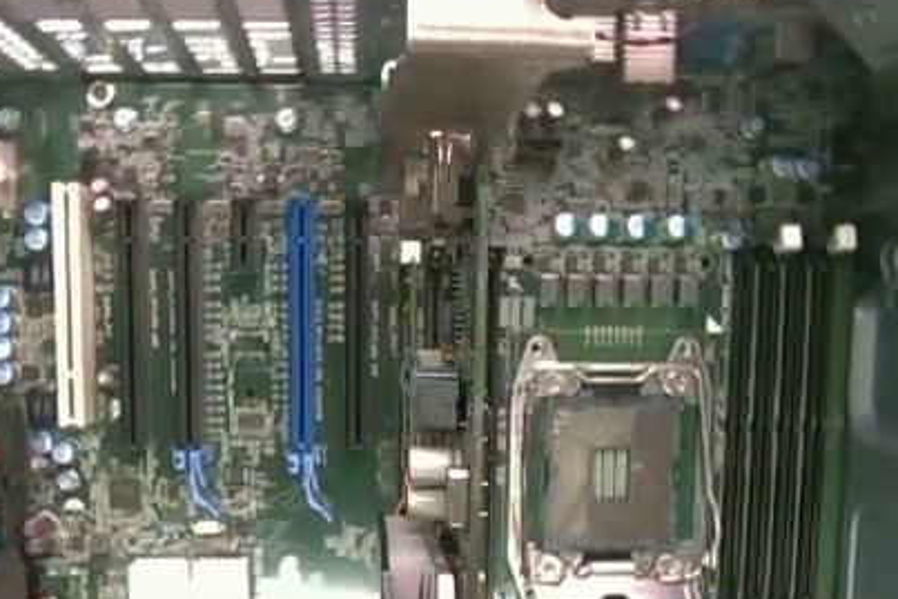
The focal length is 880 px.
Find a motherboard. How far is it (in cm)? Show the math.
Pixel: (571, 361)
Edges: (33, 445), (841, 417)
Size in the image = sqrt((841 - 33)^2 + (445 - 417)^2) = 808 px
Actual size ≈ 30.3 cm
Distance = focal length * actual size / size in the image = 880 * 30.3 / 808 = 33.0 cm
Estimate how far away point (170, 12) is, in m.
0.249
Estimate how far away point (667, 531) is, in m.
0.333
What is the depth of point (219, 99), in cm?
31.6
